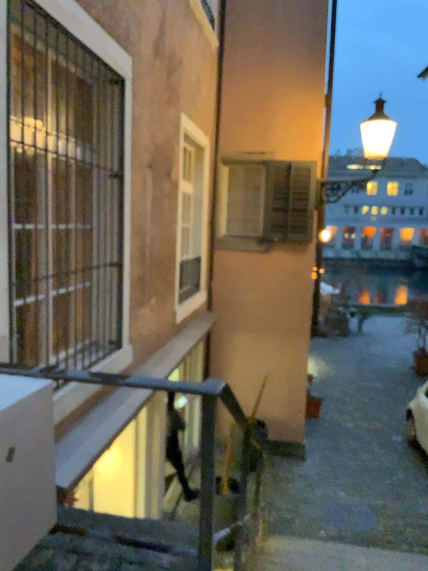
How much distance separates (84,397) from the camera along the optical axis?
336 cm

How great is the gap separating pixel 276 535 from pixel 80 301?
267 cm

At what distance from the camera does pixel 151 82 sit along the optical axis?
435 cm

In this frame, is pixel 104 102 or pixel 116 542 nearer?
pixel 116 542

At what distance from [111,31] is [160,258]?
2.20m

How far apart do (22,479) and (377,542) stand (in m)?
3.83

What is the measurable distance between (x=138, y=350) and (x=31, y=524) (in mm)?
3299

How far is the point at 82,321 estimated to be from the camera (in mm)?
3268

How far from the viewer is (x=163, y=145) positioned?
15.8ft

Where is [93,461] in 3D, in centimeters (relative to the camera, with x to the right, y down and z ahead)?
(-70, 106, 281)

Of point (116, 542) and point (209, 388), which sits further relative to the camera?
point (116, 542)

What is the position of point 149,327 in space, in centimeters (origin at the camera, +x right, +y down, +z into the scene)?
(-63, 48, 473)

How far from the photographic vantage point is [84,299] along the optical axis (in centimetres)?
327

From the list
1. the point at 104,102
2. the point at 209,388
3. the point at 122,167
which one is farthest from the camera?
the point at 122,167

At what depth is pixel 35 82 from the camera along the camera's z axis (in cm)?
250

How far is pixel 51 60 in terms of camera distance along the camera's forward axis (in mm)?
2645

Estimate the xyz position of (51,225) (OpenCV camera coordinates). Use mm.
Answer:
(-965, -321, 2871)

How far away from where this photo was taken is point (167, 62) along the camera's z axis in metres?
4.70

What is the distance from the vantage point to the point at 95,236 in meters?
3.41

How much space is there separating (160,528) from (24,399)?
47.1 inches

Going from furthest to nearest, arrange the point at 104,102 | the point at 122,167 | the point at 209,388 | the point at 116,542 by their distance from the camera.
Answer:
the point at 122,167 → the point at 104,102 → the point at 116,542 → the point at 209,388

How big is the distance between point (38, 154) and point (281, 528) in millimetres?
3645
